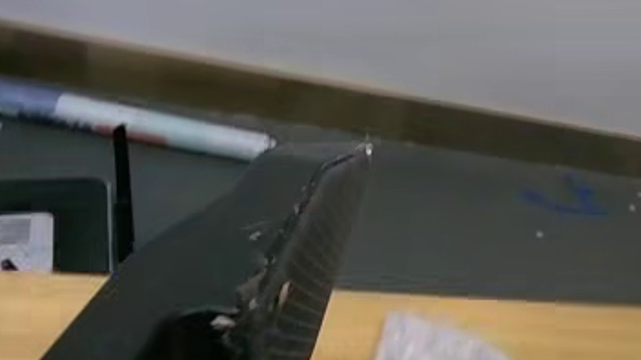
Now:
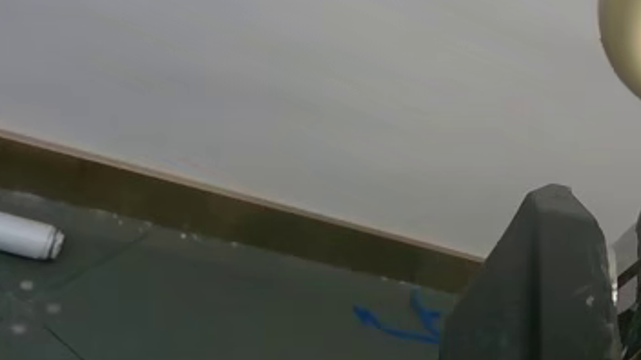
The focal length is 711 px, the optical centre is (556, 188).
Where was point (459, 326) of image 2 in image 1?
on the gripper
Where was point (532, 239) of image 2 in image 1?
on the gripper
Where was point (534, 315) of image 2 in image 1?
on the gripper
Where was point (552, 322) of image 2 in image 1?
on the gripper
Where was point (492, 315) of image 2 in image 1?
on the gripper
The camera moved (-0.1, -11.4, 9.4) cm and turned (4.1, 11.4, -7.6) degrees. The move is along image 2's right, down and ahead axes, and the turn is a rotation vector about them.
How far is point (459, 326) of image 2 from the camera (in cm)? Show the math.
In image 1: it moves with the camera, so can't triangulate
Estimated depth ≈ 7.8 cm
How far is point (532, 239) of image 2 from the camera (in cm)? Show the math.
In image 1: it moves with the camera, so can't triangulate
Estimated depth ≈ 7.9 cm
